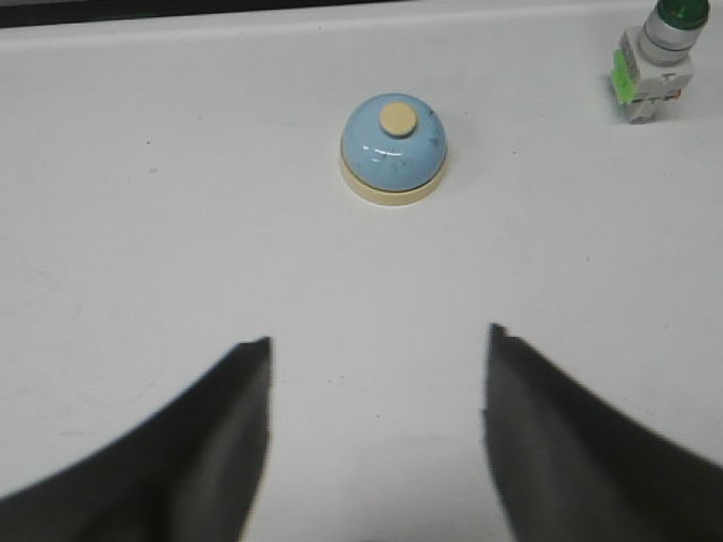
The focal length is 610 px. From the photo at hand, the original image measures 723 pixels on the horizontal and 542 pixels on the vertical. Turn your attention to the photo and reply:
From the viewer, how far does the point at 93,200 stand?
0.348 metres

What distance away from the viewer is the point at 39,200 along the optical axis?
348 mm

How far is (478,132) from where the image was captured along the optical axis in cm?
36.7

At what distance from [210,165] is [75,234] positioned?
0.082m

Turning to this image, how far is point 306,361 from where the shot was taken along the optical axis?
31.6 cm

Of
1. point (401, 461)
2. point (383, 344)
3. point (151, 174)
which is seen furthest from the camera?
point (151, 174)

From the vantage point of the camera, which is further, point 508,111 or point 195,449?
point 508,111

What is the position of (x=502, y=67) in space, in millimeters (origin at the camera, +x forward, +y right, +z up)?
(384, 90, 130)

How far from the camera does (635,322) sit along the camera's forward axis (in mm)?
322

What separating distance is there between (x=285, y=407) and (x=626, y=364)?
17.4cm

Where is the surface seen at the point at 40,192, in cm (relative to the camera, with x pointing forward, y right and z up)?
(35.0, -18.1, 4.5)

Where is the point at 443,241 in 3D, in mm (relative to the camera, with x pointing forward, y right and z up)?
(341, 46, 16)

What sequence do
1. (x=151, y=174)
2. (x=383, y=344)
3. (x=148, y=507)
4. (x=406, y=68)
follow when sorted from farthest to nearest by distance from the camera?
1. (x=406, y=68)
2. (x=151, y=174)
3. (x=383, y=344)
4. (x=148, y=507)

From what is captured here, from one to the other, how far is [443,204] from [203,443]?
0.283m

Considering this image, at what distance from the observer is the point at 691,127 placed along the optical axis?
366 millimetres

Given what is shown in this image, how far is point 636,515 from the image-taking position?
0.070 meters

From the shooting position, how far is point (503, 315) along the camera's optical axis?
325 millimetres

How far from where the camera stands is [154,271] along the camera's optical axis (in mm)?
333

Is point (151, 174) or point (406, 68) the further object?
point (406, 68)

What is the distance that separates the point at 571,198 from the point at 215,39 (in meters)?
0.245

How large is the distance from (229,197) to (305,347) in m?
0.099

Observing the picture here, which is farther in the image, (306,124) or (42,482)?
(306,124)

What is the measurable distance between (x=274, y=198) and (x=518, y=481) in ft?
0.894
